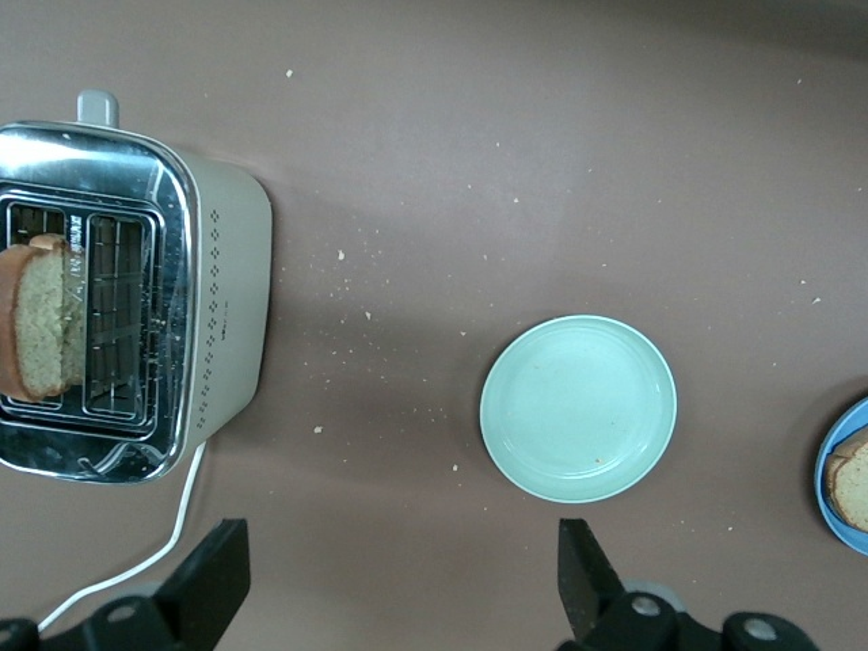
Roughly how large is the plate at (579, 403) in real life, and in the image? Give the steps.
Physical span ≈ 20.0 cm
Opposite edges: (480, 408), (676, 408)
Apparent span = 676 - 480 = 196 px
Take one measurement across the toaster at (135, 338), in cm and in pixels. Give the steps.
Physical span ≈ 24.1 cm
Opposite edges: (135, 134), (135, 482)
Apparent span = 482 - 134 = 348 px
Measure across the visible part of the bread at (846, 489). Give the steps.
Physical span ≈ 8.9 cm
Opposite edges: (846, 438), (846, 522)
Apparent span = 522 - 438 = 84 px
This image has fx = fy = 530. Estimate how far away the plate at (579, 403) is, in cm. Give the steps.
Distance from the camera = focal length * physical span / apparent span = 530 * 20.0 / 196 = 54.1 cm
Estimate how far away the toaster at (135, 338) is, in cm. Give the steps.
Distance from the camera = focal length * physical span / apparent span = 530 * 24.1 / 348 = 36.7 cm
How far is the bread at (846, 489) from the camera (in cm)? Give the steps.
Distance from the camera = focal length * physical span / apparent span = 530 * 8.9 / 84 = 56.2 cm
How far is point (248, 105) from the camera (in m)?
0.503
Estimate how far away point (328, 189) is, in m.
0.516
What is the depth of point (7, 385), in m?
0.320
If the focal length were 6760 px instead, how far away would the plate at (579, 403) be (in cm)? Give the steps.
Distance from the camera = focal length * physical span / apparent span = 6760 * 20.0 / 196 = 689.8 cm
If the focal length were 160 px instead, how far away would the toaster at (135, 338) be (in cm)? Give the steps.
Distance from the camera = focal length * physical span / apparent span = 160 * 24.1 / 348 = 11.1 cm
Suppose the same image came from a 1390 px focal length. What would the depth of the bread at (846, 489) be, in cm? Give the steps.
Distance from the camera = focal length * physical span / apparent span = 1390 * 8.9 / 84 = 147.3 cm
